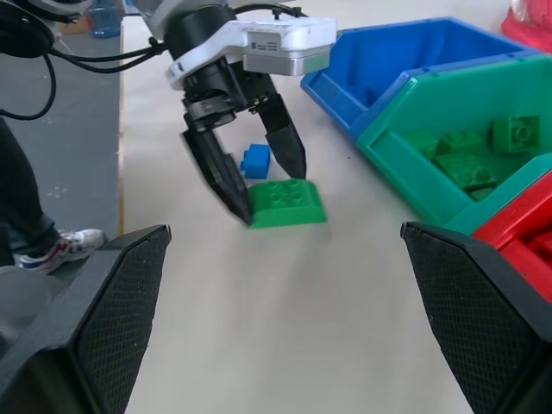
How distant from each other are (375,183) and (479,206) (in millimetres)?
94

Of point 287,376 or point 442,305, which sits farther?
point 287,376

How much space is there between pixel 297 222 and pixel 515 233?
13.2 cm

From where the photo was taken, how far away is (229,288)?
0.218 m

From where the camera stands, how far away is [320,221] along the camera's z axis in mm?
253

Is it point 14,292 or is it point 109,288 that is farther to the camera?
point 14,292

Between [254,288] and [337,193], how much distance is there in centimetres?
10.8

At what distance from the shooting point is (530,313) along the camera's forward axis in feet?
0.194

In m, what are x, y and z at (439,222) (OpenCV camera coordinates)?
(0.107, 0.011, 0.218)

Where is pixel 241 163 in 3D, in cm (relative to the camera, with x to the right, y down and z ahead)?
(-2.6, -3.5, 28.9)

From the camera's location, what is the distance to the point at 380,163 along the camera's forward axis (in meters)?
0.261

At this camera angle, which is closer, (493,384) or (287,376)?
(493,384)

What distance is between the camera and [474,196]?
9.72 inches

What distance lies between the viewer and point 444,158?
27.3cm

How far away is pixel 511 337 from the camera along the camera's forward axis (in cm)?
6.0

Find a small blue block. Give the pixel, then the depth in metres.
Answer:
(256, 159), 0.286 metres

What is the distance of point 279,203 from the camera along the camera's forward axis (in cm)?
24.4

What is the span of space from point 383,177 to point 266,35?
161mm
